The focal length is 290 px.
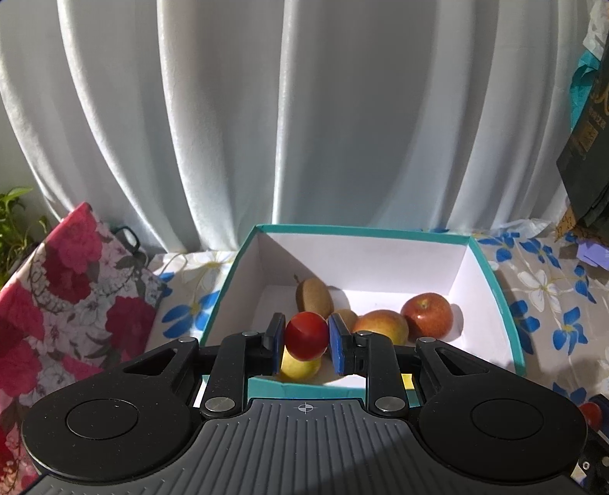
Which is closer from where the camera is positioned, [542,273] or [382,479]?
[382,479]

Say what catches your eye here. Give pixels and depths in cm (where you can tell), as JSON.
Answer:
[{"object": "orange-yellow apple", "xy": [381, 327]}, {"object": "small red tomato", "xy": [306, 336], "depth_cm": 12.7}, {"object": "kiwi", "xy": [313, 296], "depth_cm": 36.2}, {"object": "yellow fruit", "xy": [300, 367]}, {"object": "teal box", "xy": [497, 293], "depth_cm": 25.7}, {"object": "green plant", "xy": [10, 224]}]

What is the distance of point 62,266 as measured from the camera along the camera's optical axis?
0.260 m

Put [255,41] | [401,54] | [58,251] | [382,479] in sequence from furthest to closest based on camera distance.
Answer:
[401,54] → [255,41] → [58,251] → [382,479]

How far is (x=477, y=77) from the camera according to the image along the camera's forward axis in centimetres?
34.3

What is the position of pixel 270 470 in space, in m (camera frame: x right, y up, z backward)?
(-0.006, -0.040, -0.040)

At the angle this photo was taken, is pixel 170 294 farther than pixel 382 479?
Yes

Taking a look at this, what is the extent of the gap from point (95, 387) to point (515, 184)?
0.650 metres

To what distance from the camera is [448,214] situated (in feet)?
1.701

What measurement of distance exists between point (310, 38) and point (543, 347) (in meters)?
0.528

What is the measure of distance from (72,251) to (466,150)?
0.622 metres

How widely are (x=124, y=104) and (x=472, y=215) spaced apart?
0.641 metres

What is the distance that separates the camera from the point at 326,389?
0.192 metres

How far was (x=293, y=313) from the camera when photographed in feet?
1.268

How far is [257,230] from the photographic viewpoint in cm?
37.2

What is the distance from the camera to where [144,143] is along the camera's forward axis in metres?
0.375

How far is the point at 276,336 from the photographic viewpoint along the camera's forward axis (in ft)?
0.363

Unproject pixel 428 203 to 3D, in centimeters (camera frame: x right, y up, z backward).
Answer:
(23.1, 8.3, -49.9)
